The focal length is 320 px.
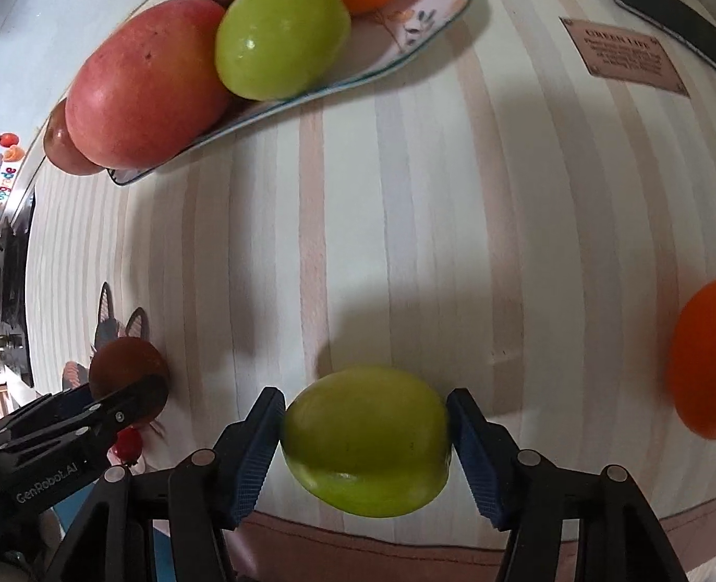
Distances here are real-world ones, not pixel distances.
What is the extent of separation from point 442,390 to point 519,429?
3.6 cm

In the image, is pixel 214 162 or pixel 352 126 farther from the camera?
pixel 214 162

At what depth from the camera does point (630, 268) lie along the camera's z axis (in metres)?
0.09

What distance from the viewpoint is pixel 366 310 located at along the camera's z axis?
0.13 metres

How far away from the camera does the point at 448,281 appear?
0.390ft

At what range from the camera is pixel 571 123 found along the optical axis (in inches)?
4.00

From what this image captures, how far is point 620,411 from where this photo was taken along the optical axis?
91mm

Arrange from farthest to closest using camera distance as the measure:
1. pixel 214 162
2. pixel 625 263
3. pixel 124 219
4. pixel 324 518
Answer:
1. pixel 124 219
2. pixel 214 162
3. pixel 324 518
4. pixel 625 263

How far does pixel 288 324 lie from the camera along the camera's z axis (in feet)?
0.46

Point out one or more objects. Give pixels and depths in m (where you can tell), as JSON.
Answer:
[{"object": "brown label", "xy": [622, 56]}, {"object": "patterned plate", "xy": [419, 35], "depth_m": 0.105}, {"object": "small red fruit", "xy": [129, 445], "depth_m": 0.169}, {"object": "large red mango", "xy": [143, 87], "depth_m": 0.084}, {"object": "dark phone", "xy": [695, 35]}, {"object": "green fruit", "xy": [366, 439], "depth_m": 0.080}]

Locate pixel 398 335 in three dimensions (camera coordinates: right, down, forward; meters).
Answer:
(0.016, 0.017, 0.124)

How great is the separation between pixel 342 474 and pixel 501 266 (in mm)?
90

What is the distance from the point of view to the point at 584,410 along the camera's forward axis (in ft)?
0.32

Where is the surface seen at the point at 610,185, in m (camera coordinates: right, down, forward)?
(0.102, -0.045, 0.096)

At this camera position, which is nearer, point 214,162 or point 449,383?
point 449,383

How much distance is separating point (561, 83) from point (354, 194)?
0.370 feet

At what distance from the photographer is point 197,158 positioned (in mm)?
168

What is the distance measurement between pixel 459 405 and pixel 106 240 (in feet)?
0.92
